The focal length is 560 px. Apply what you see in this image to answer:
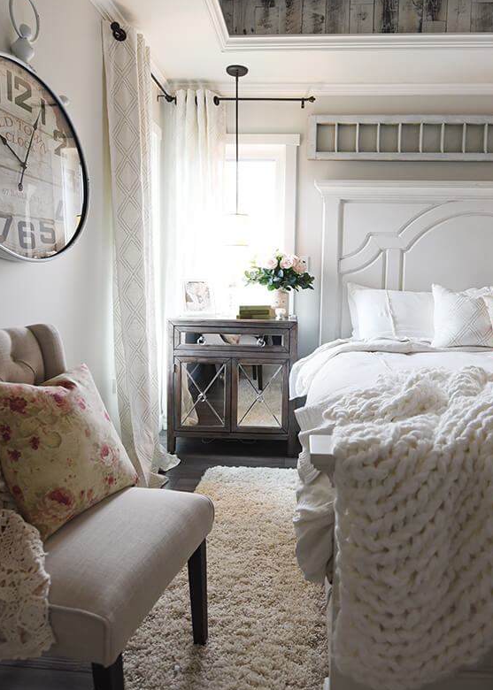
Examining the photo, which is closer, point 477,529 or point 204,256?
point 477,529

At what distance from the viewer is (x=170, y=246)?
3.84m

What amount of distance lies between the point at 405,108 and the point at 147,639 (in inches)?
138

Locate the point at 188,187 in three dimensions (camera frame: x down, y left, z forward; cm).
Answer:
(-105, 39, 378)

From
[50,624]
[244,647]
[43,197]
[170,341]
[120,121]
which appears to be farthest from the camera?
[170,341]

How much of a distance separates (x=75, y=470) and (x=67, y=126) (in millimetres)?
1519

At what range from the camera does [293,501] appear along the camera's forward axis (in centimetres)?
271

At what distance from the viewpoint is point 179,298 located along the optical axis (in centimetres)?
384

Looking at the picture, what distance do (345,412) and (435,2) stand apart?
9.83ft

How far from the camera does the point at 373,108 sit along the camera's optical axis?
3792 millimetres

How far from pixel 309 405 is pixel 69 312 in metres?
1.16

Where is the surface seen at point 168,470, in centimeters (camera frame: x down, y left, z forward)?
(71, 44, 319)

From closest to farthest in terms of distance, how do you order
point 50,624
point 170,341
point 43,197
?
1. point 50,624
2. point 43,197
3. point 170,341

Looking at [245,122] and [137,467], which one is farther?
[245,122]

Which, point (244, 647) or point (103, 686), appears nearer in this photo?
point (103, 686)

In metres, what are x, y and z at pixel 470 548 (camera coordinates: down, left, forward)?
(0.41, -0.45, 1.12)

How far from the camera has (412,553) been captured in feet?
3.59

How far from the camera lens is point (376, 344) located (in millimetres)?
2980

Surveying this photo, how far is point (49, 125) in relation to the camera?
7.06 ft

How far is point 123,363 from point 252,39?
1.91 m

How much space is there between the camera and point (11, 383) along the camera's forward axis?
149cm

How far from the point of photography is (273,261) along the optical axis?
3521mm

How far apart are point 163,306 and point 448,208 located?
6.57 ft
